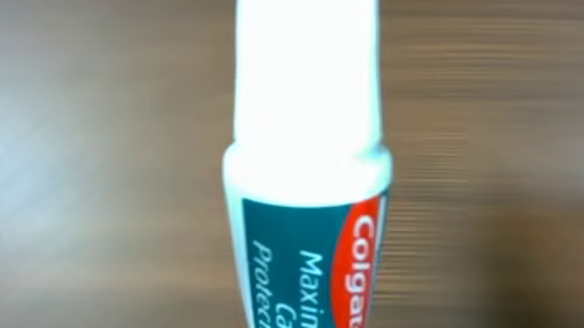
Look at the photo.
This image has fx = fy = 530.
Prompt: Quick check: how far is the spot at (463, 304) from the teal toothpaste tube at (302, 248)? [inches] A rough figure will do.
Response: 9in

Prompt: Which has the larger distance to the camera, the spot at (450, 314) or the teal toothpaste tube at (302, 248)?
Response: the spot at (450, 314)

Prompt: From the camera's viewpoint, is the spot at (463, 304) closer in than the white cap at (305, 59)? True or false?
Response: false

